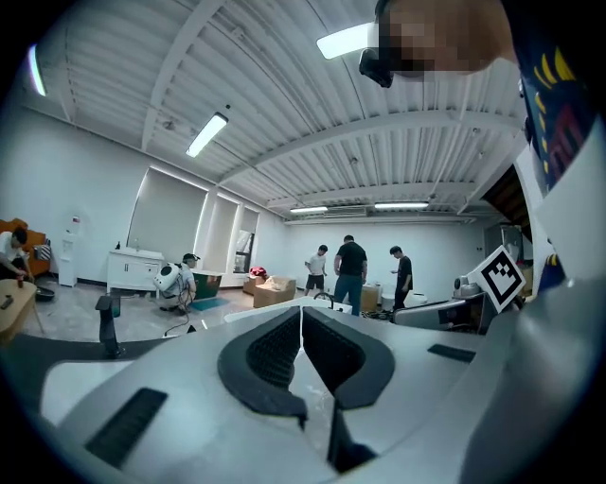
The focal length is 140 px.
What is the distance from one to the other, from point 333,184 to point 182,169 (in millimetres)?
3627

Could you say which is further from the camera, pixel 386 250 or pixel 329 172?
pixel 386 250

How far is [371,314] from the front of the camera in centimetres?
281.5

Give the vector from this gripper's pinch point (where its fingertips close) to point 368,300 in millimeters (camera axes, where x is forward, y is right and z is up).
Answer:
(3129, 1708, -1526)

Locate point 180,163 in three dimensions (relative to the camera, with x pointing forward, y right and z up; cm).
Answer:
(232.6, -259.6, 162.0)

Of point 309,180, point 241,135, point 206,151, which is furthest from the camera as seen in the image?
point 309,180

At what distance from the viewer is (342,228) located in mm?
4688

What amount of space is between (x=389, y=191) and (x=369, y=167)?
790 mm

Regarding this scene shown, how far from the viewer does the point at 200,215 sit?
3144 mm

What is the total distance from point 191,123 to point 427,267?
603.0cm

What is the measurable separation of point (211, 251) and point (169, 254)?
3.476 feet

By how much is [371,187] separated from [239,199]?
143.02 inches

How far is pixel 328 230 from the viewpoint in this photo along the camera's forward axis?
4.926m

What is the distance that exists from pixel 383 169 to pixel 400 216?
1.920m

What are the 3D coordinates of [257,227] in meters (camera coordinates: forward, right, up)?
(4.738, -1.487, 0.359)

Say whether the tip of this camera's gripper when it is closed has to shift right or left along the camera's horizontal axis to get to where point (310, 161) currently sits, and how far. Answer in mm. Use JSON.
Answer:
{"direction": "right", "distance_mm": 165}

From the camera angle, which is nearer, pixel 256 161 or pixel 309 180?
pixel 256 161

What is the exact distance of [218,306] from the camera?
2450 millimetres

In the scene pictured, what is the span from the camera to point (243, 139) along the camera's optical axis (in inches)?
78.08

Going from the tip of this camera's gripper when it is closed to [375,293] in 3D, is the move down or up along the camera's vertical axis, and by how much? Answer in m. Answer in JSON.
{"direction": "down", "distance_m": 1.356}

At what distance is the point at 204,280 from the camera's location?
2675 mm

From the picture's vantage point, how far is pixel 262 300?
275.0 centimetres

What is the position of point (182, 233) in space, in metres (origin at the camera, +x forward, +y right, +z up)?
(2.774, -2.761, 0.090)

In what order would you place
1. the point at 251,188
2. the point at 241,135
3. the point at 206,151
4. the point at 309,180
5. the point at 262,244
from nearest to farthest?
the point at 241,135 < the point at 206,151 < the point at 309,180 < the point at 251,188 < the point at 262,244

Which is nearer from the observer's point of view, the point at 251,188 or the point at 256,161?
the point at 256,161

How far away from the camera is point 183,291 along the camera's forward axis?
1756 millimetres

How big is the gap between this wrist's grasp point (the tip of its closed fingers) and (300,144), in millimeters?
2295
